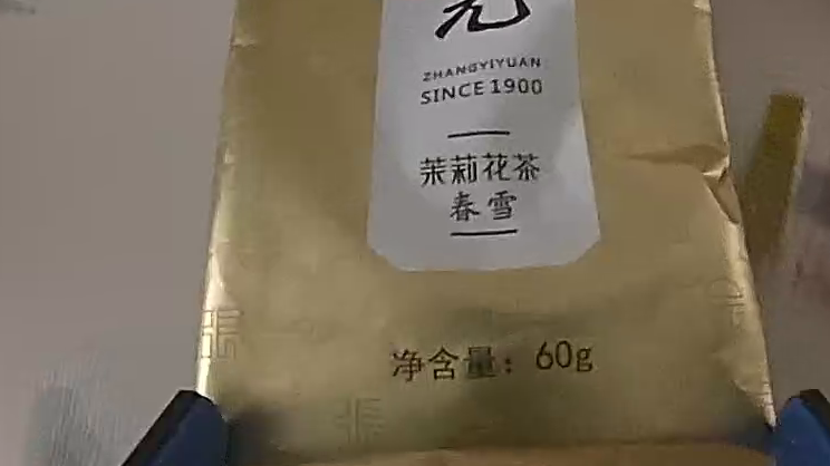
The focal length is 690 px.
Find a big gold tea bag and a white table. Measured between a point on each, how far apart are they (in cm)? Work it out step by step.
Big gold tea bag: at (486, 149), depth ≈ 12.3 cm
White table: at (74, 216), depth ≈ 13.8 cm
Gap across the image ≈ 9.7 cm
Depth gap = 13.8 − 12.3 = 1.5 cm
Straight-line distance = √(gap across the image² + depth gap²) = √(9.7² + 1.5²) = 9.8 cm
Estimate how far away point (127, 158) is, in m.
0.143
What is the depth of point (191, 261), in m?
0.137
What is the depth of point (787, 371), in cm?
13.7
